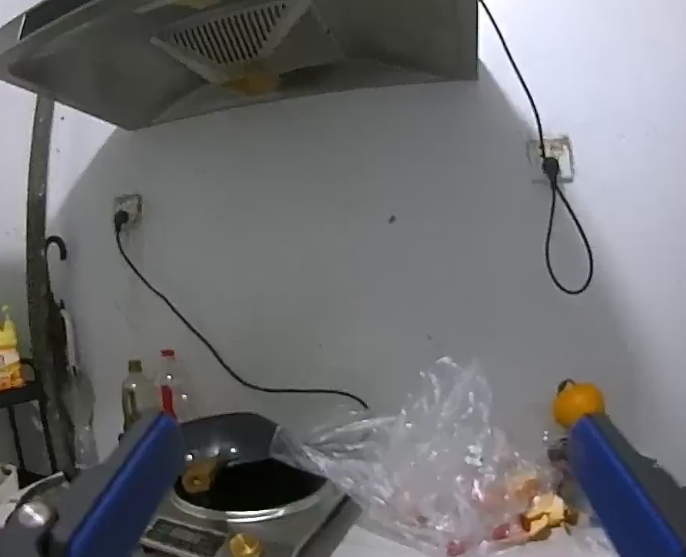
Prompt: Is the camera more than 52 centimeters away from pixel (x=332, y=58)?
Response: Yes

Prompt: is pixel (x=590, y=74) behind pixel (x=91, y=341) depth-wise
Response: No

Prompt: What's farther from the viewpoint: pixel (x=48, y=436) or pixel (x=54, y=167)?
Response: pixel (x=54, y=167)

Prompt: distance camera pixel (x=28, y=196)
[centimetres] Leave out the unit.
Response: 110.0

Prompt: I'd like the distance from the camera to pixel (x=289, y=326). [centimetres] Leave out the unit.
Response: 99.7

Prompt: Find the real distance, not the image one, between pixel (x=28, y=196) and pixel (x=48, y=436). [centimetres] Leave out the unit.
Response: 66.4

